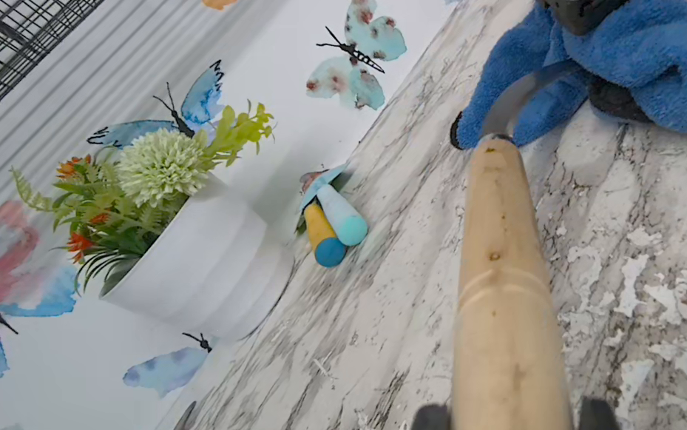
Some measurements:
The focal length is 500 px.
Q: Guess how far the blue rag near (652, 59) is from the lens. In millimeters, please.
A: 183 millimeters from the camera.
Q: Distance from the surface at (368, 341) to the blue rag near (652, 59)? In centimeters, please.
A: 23.4 centimeters
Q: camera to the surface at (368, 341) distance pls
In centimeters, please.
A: Close to 33.9 centimeters.
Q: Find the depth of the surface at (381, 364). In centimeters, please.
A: The depth is 31.4 centimeters.
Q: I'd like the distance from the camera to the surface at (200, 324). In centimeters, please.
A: That's 48.9 centimeters.
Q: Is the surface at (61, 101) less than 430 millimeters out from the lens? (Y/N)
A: N
